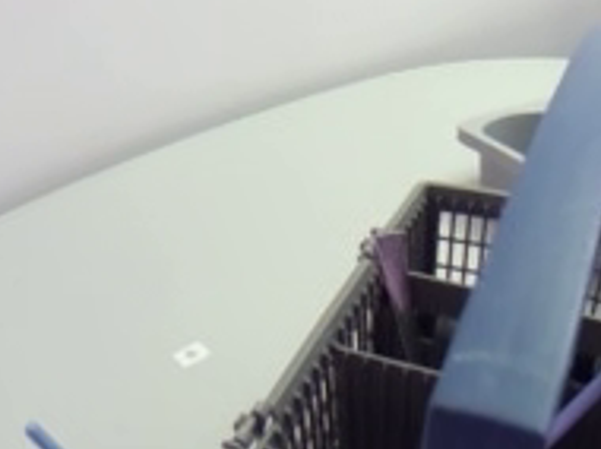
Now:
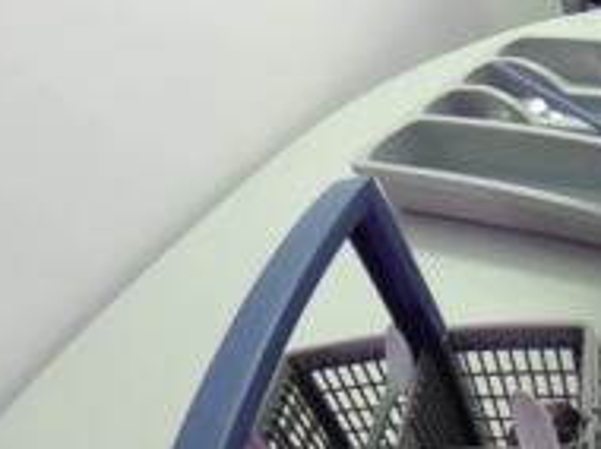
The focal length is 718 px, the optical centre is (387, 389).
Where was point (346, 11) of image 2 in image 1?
out of view
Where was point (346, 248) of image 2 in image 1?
hidden
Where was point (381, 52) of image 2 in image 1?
[499, 27]
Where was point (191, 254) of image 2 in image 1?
[222, 150]
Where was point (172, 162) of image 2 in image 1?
[241, 41]
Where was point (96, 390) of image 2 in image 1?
[54, 264]
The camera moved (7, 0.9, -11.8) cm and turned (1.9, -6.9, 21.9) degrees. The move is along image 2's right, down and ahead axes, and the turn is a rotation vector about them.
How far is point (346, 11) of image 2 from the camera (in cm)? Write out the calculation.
In image 1: out of view, so can't triangulate
Depth by eye ≈ 86.2 cm
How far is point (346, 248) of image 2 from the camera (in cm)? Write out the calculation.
In image 1: hidden, so can't triangulate
Depth by eye ≈ 61.8 cm
